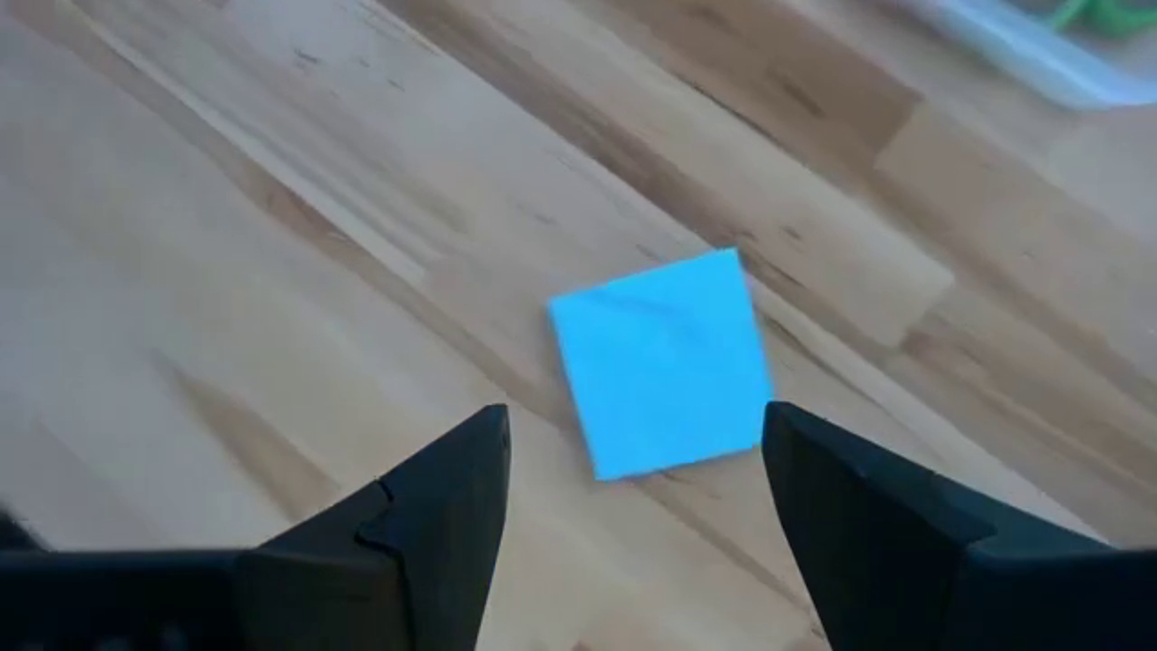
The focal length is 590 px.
Tell me how wide the light-blue square notepad is.
[A] 7.6 centimetres
[B] 10.9 centimetres
=> A
